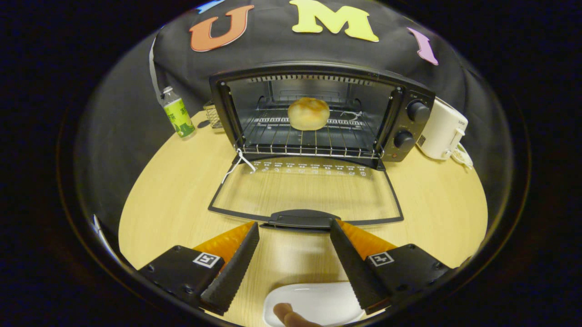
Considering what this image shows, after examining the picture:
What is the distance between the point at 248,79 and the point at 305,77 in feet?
0.242

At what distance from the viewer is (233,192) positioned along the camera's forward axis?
0.238 m

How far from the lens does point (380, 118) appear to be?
19.5 centimetres

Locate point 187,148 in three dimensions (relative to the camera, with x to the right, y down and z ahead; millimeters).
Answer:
(-311, -70, 346)

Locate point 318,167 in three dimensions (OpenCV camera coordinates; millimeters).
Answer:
(43, -5, 266)

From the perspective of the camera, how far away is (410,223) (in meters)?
0.170

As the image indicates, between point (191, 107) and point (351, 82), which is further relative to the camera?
point (191, 107)

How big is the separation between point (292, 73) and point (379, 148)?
7.57 inches

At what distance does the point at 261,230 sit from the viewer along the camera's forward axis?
0.625 ft

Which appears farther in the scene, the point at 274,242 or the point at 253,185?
the point at 253,185

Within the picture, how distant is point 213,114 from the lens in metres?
0.335

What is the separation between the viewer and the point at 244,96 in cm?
22.7

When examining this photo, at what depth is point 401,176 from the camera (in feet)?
0.776

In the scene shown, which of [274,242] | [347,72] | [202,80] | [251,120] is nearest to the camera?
[347,72]

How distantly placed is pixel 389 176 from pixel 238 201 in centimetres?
27.2

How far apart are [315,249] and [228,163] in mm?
244

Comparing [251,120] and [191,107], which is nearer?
[251,120]

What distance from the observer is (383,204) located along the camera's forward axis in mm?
203

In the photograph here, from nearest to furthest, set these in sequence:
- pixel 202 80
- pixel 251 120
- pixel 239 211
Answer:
pixel 239 211 → pixel 251 120 → pixel 202 80

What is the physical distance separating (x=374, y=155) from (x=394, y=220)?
0.431 feet

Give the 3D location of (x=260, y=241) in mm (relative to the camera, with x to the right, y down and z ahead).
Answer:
(-46, 113, 180)

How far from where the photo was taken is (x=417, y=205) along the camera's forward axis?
0.190m

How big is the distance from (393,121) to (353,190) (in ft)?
0.467
